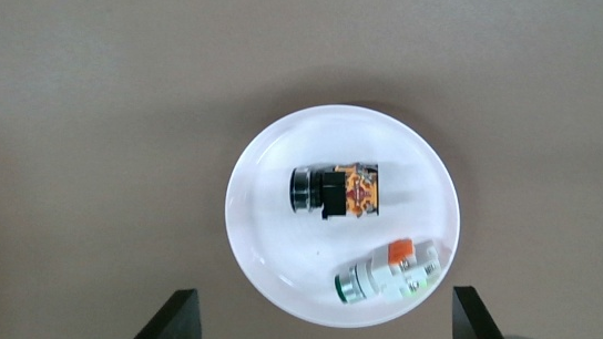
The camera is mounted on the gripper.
> Tool tip moves 270 mm along its heading. Still short of the white plate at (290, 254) afterwards? Return a boolean.
false
> L/R offset to the white plate from the tips? Reply in plain English.
The arm's lateral step to align the jaws with the white plate is 41 mm to the left.
